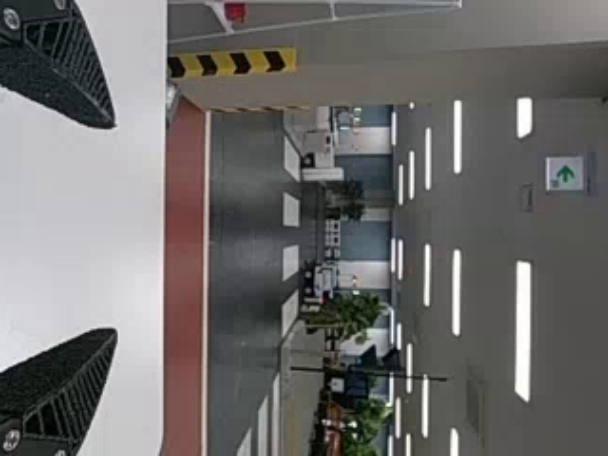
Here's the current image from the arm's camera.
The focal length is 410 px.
How far away does the spot at 384,120 sit from the point where this was shot (metres)?

About 11.63 meters.

How far does the spot at 531,166 lie from the point of view of this shot (metres)?

About 3.89 meters.

Who's farther from the camera here, the spot at 475,177 or the spot at 198,380?

The spot at 475,177.

Out of the spot at 365,230 and the spot at 466,417, which is closer in?

The spot at 466,417.

